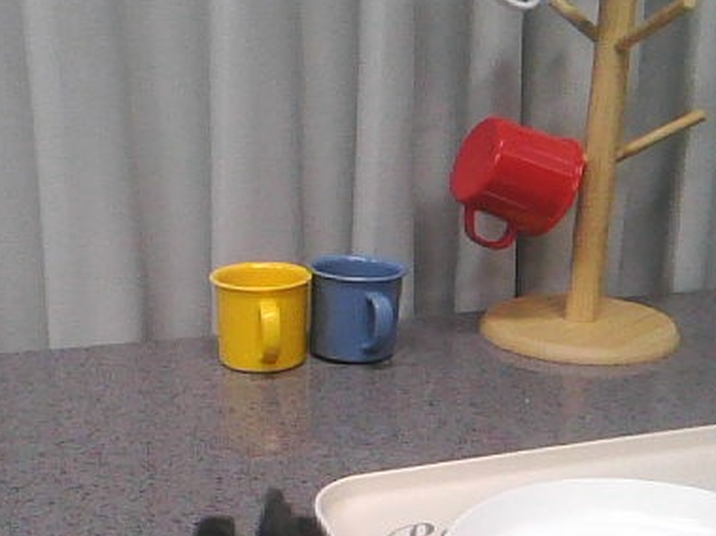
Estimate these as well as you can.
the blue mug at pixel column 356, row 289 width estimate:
0.067 m
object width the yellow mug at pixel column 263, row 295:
0.067 m
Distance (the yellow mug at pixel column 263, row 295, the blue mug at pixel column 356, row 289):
0.072 m
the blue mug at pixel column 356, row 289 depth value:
0.685 m
